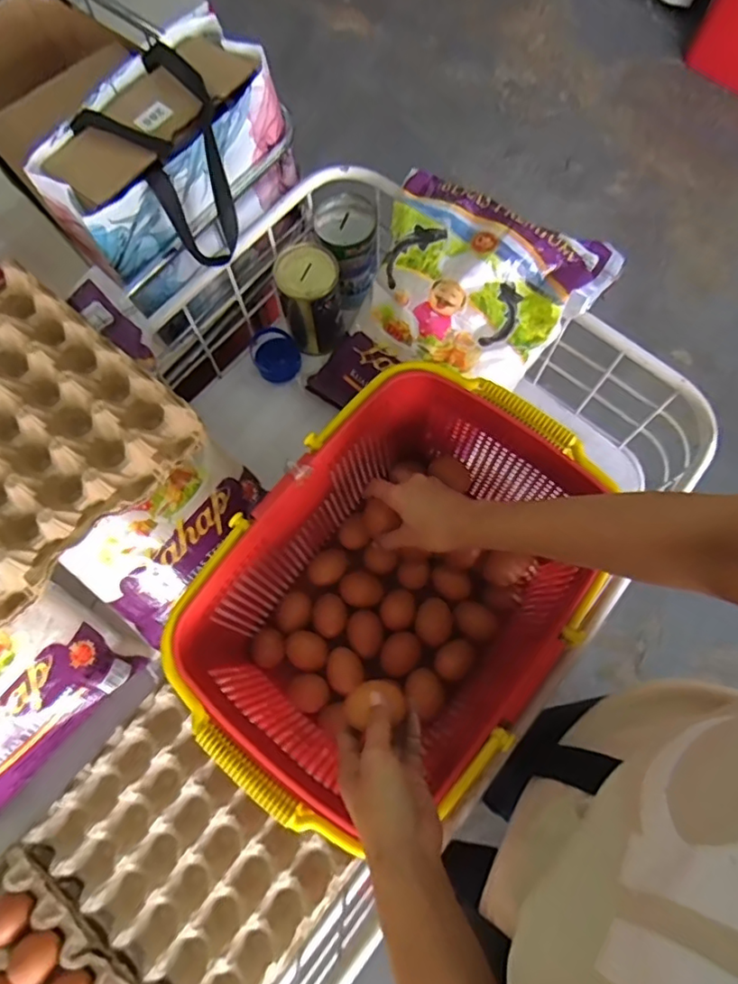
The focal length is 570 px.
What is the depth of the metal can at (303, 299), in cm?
79.4
